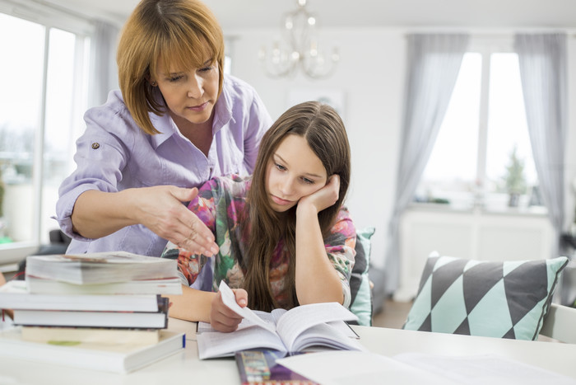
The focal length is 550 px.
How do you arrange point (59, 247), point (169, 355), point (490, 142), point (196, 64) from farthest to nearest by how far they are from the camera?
point (490, 142)
point (59, 247)
point (196, 64)
point (169, 355)

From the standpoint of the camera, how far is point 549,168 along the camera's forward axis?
562 cm

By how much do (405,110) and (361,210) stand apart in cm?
121

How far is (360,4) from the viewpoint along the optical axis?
5.22 meters

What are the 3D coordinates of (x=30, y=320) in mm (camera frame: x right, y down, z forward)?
(-414, 205, 878)

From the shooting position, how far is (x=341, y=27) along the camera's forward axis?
614 centimetres

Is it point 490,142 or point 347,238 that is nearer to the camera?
point 347,238

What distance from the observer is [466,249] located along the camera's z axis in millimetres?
5855

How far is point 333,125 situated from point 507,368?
2.58 feet

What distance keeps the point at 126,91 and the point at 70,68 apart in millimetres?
4864

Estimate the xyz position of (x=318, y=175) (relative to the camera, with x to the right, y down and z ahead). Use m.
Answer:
(0.08, -0.05, 1.45)

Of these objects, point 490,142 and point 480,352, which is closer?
point 480,352

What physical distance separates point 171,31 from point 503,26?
531 cm

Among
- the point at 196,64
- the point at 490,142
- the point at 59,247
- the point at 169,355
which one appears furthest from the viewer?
the point at 490,142

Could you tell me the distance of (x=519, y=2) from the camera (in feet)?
16.2

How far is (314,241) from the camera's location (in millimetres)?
1385

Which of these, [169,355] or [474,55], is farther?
[474,55]

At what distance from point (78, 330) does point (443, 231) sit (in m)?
5.45

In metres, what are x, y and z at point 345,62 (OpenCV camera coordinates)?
(0.65, -1.48, 6.22)

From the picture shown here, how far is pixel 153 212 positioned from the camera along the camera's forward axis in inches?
39.8

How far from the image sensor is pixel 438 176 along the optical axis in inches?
240

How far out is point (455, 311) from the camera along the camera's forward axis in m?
1.67

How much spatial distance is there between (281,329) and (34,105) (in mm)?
5042
